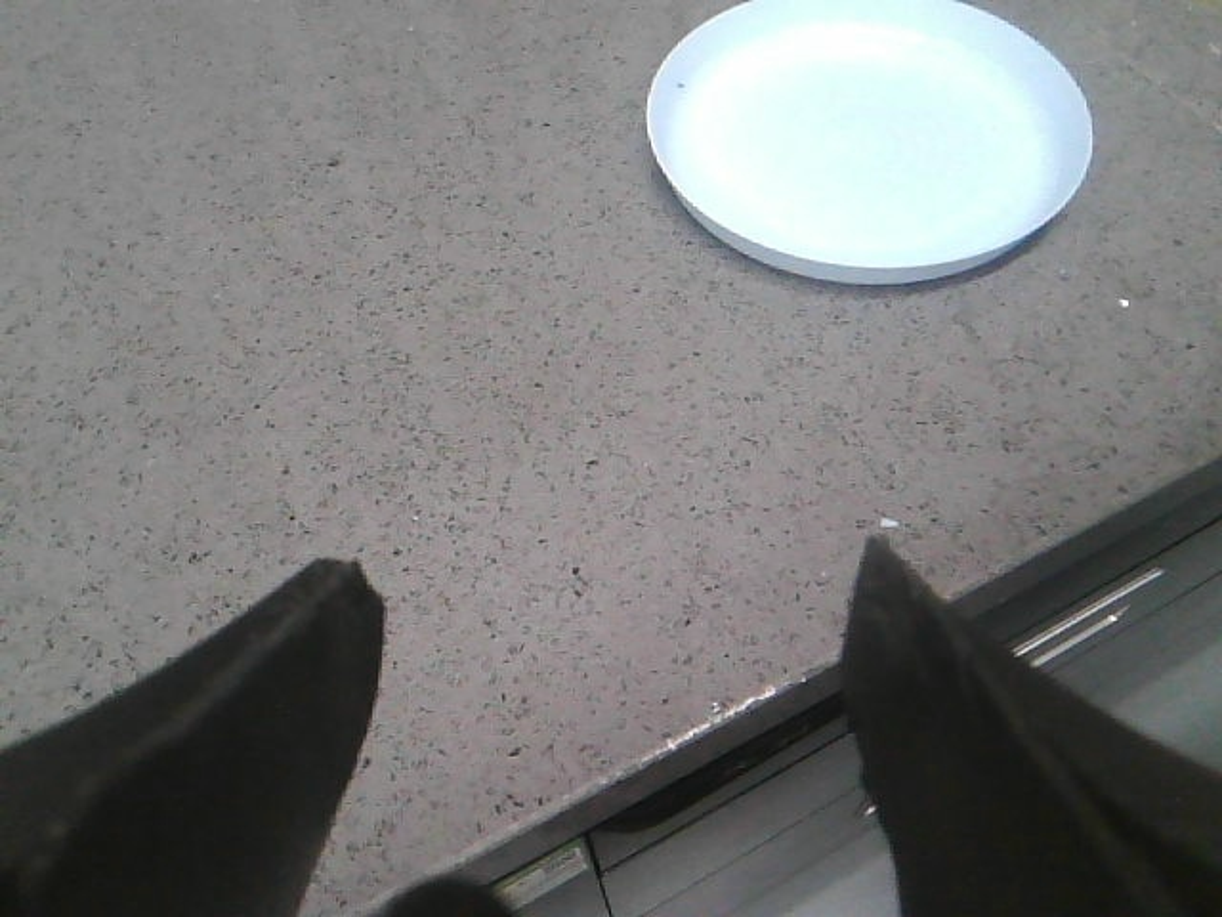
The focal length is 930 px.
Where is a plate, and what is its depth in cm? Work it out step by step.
Pixel: (854, 142)
Opposite edges: (652, 142), (1091, 142)
Apparent size = 1091 - 652 = 439 px
True size ≈ 17.8 cm
Depth = focal length × true size / apparent size = 930 × 17.8 / 439 = 37.7 cm
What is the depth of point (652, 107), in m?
0.409
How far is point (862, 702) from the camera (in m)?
0.111
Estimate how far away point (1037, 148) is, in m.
0.398
